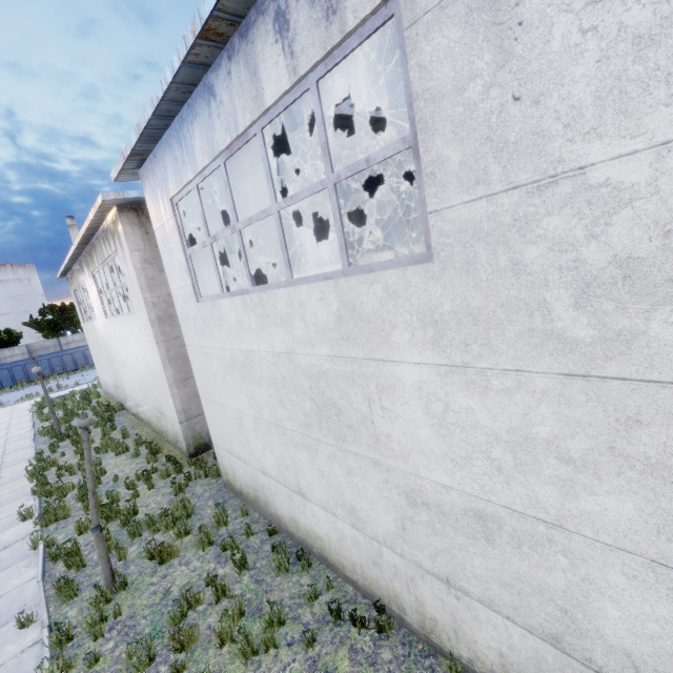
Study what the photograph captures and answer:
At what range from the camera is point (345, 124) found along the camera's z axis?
321 inches

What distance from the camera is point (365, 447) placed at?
4305mm

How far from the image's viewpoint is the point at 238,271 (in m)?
8.98

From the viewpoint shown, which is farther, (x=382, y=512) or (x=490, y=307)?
(x=382, y=512)

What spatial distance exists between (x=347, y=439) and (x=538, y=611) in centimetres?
251

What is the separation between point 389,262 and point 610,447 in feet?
7.52

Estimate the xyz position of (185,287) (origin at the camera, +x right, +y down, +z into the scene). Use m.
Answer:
(-3.27, -1.06, 7.30)

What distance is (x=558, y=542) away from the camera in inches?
110

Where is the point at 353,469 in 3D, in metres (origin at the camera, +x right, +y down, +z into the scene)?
(0.24, 1.82, 4.61)

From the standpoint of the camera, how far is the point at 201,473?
9.72 meters

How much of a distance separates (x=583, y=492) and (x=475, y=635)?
2.49 metres

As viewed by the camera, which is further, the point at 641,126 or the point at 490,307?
the point at 490,307

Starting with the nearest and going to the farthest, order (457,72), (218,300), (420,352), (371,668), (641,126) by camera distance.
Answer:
(641,126) → (457,72) → (420,352) → (371,668) → (218,300)

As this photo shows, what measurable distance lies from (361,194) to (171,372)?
28.7 feet

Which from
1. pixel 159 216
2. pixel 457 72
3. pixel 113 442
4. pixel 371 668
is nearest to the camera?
pixel 457 72

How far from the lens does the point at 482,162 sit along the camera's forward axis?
2477 millimetres

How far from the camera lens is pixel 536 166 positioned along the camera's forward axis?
7.36 feet

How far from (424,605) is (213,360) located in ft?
18.3

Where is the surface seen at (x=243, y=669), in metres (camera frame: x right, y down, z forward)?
(-1.27, 4.53, 4.58)

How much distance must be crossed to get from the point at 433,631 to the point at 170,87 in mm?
8135

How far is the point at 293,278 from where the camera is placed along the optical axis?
15.1 ft

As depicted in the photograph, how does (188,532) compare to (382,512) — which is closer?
(382,512)

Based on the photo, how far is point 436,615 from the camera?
4.15m
